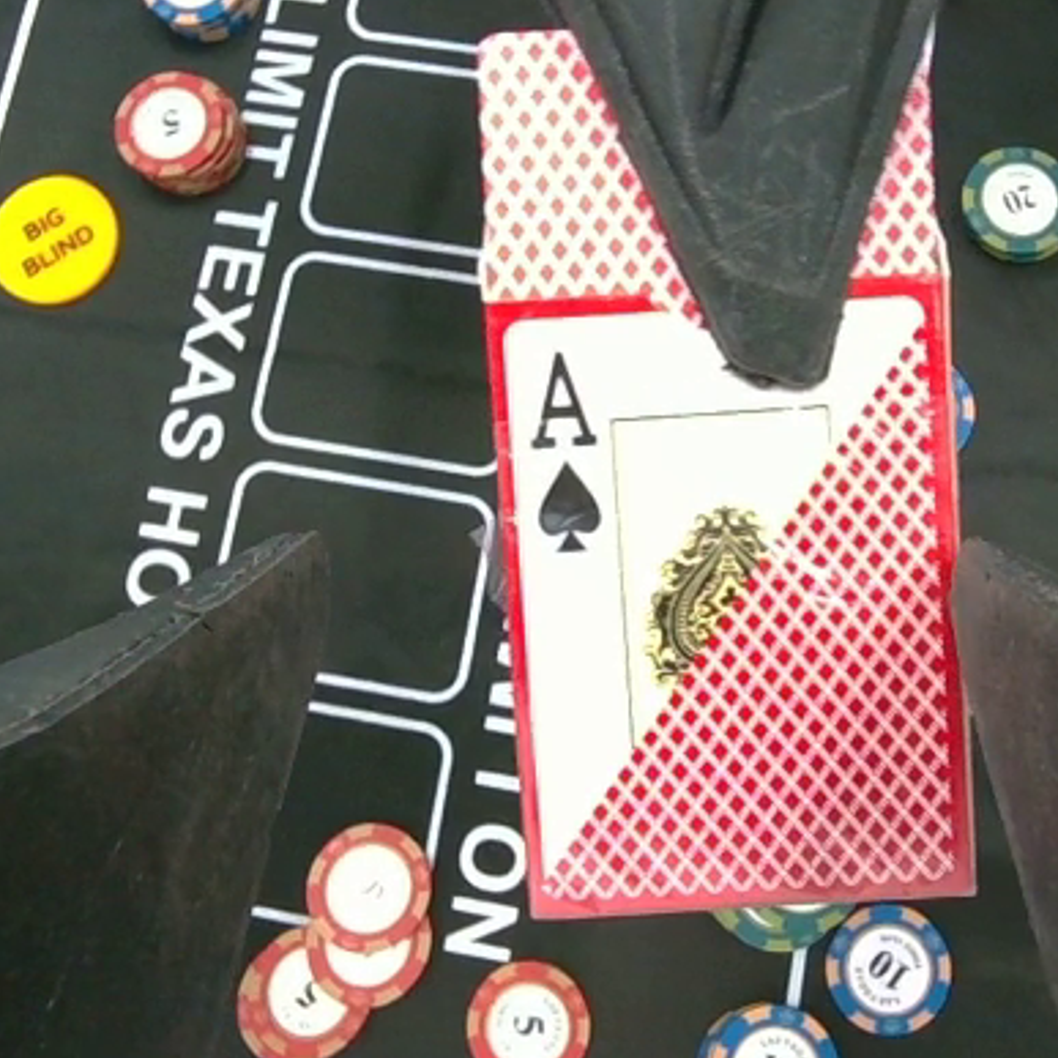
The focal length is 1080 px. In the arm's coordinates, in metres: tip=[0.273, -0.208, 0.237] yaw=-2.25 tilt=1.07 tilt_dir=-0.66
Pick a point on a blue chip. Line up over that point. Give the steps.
Blue chip: at (887, 966)
Where the gripper would land: (639, 566)
Offset right in the picture ≈ 0.070 m
Offset up in the picture ≈ -0.113 m
Picture right, in the arm's axes = (cos(yaw), sin(yaw)) = (cos(-2.25), sin(-2.25)) = (-0.628, -0.778)
Picture up, in the arm's axes = (-sin(yaw), cos(yaw)) = (0.778, -0.628)
Move = offset right · picture right + offset up · picture up = 0.070 · (-0.628, -0.778) + (-0.113) · (0.778, -0.628) = (-0.132, 0.017) m
New position = tip + move = (0.273, -0.208) + (-0.132, 0.017) = (0.141, -0.191) m
Distance to move = √((-0.132)² + 0.017²) = 0.133 m
Lined up before moving (within 0.02 m)? 0.133 ≥ 0.02, so no
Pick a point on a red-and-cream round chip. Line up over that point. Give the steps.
Red-and-cream round chip: at (529, 1021)
Where the gripper would land: (639, 566)
Offset right in the picture ≈ -0.045 m
Offset up in the picture ≈ -0.132 m
Picture right, in the arm's axes = (cos(yaw), sin(yaw)) = (cos(-2.25), sin(-2.25)) = (-0.628, -0.778)
Picture up, in the arm's axes = (-sin(yaw), cos(yaw)) = (0.778, -0.628)
Move = offset right · picture right + offset up · picture up = -0.045 · (-0.628, -0.778) + (-0.132) · (0.778, -0.628) = (-0.074, 0.118) m
New position = tip + move = (0.273, -0.208) + (-0.074, 0.118) = (0.199, -0.090) m
Distance to move = √((-0.074)² + 0.118²) = 0.139 m
Lined up before moving (within 0.02 m)? 0.139 ≥ 0.02, so no
